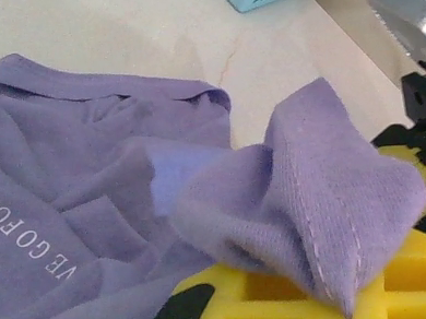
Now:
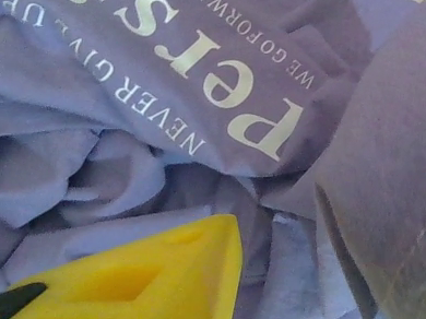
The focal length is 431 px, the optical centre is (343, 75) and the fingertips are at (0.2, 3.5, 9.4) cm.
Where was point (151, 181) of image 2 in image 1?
out of view
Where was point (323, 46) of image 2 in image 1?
[117, 222]
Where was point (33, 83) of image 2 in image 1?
out of view
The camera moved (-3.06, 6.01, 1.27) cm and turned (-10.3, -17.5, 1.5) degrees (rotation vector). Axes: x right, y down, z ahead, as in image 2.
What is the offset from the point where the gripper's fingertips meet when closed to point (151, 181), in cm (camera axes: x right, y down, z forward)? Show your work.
Same point in image 1: out of view, so can't triangulate
Depth by eye ≈ 22.5 cm
Right of the camera = (x - centre x) × depth / focal length = (151 - 343) × 22.5 / 431 = -10.0 cm
Down from the camera = (y - centre y) × depth / focal length = (181 - 75) × 22.5 / 431 = 5.5 cm
From the fingertips = (right, down, depth) - fingertips = (-10.0, 5.5, 22.5) - (0.2, 3.5, 9.4) = (-10.2, 2.0, 13.1) cm
Is that point where the fingertips would close? no
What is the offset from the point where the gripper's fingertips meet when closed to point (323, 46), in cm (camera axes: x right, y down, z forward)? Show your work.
Same point in image 1: (117, 222)
Lens distortion: small
With the camera's turn undone = (117, 222) rotated by (10.3, 17.5, -1.5) degrees = (274, 133)
Shift in y = 133 - 46 = 87 px
Pixels from centre = 133 - 75 = 58 px
Depth = (focal length × move down - pixels from centre × move ahead) / shift = (431 × 6.01 - 58 × 1.27) / 87 = (2590.31 - 73.66) / 87 = 2516.65 / 87 = 28.9 cm
Right of the camera = (x - centre x) × depth / focal length = (323 - 343) × 28.9 / 431 = -1.3 cm
Down from the camera = (y - centre y) × depth / focal length = (46 - 75) × 28.9 / 431 = -1.9 cm
From the fingertips = (right, down, depth) - fingertips = (-1.3, -1.9, 28.9) - (0.2, 3.5, 9.4) = (-1.5, -5.4, 19.5) cm
Is that point where the fingertips would close? no
